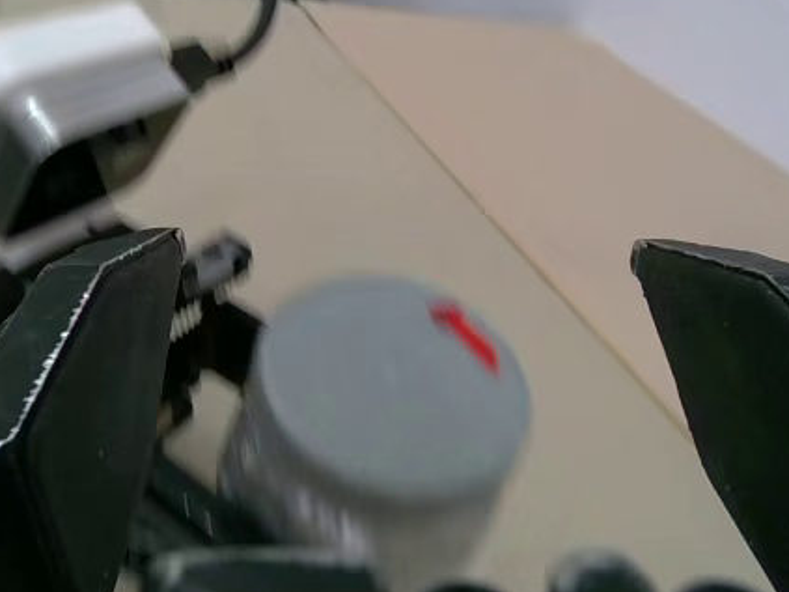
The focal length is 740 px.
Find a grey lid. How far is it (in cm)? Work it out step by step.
Location: (400, 409)
Endpoints: (261, 337), (521, 441)
Size in the image = sqrt((521 - 261)^2 + (441 - 337)^2) = 280 px
Real size ≈ 5.0 cm
Distance = focal length * real size / size in the image = 740 * 5.0 / 280 = 13.2 cm
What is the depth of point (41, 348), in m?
0.065
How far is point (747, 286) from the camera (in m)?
0.077
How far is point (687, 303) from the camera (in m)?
0.089
